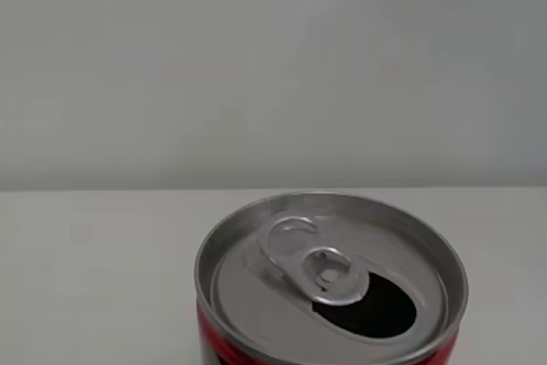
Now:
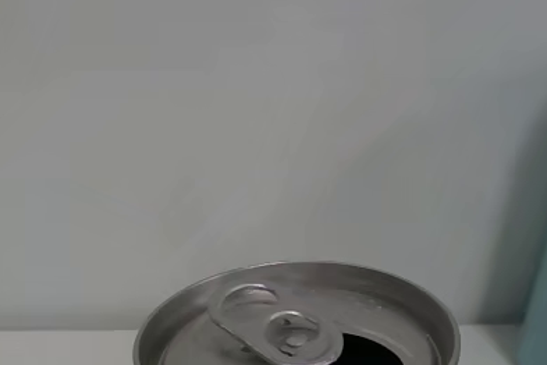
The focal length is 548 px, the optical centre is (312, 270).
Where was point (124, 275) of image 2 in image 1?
[130, 113]
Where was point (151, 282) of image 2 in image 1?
[164, 123]
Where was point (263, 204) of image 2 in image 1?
[308, 6]
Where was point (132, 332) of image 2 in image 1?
[146, 189]
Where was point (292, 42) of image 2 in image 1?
out of view
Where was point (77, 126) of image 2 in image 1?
out of view
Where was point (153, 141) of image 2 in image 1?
out of view
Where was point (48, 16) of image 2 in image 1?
out of view
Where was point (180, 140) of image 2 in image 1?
out of view
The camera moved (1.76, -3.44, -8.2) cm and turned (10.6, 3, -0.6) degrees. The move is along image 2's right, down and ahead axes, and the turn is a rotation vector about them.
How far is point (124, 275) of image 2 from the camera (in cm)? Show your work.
In image 1: (130, 113)
Lens distortion: small
With the camera's turn undone = (130, 113) rotated by (-10.6, -3, 0.6) degrees = (106, 214)
Parallax in y = 214 - 275 = -61 px
Pixels from centre = 214 - 270 = -56 px
Depth = (focal length * move down - pixels from centre * move ahead) / parallax = (548 * (-3.44) - (-56) * (-8.2)) / (-61) = (-1885.12 - 459.2) / (-61) = -2344.32 / (-61) = 38.4 cm
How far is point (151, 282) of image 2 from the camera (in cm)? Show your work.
In image 1: (164, 123)
Lens distortion: small
With the camera's turn undone = (164, 123) rotated by (-10.6, -3, 0.6) degrees = (139, 225)
Parallax in y = 225 - 282 = -57 px
Pixels from centre = 225 - 270 = -45 px
Depth = (focal length * move down - pixels from centre * move ahead) / parallax = (548 * (-3.44) - (-45) * (-8.2)) / (-57) = (-1885.12 - 369) / (-57) = -2254.12 / (-57) = 39.5 cm
